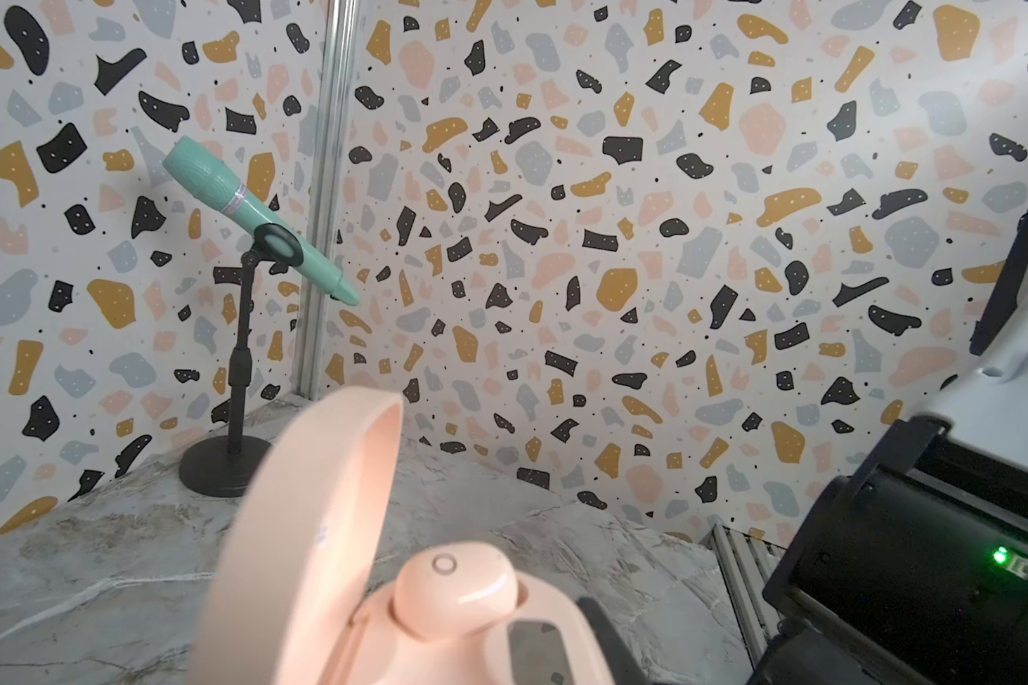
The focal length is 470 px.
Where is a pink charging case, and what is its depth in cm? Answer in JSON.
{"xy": [404, 683], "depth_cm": 6.7}
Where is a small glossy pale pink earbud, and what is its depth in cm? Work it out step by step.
Pixel: (456, 590)
Opposite edges: (392, 603), (516, 578)
Size in the image = sqrt((516 - 392)^2 + (603 - 578)^2) = 126 px
Actual size: about 2.1 cm
Depth = focal length * actual size / size in the image = 470 * 2.1 / 126 = 7.8 cm
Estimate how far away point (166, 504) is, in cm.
51.6
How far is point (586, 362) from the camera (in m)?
0.749
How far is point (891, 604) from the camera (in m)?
0.157
